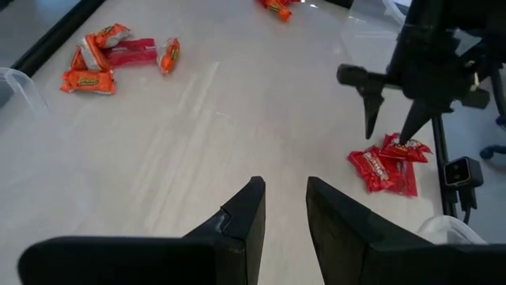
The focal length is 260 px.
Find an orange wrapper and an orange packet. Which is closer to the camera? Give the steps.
Orange wrapper: pixel (115, 32), depth ≈ 45.2 cm
Orange packet: pixel (92, 81), depth ≈ 40.5 cm
Compare the depths: 40.5 < 45.2
Answer: orange packet
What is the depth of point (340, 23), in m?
0.627
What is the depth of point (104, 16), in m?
0.496
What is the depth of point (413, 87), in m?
0.294
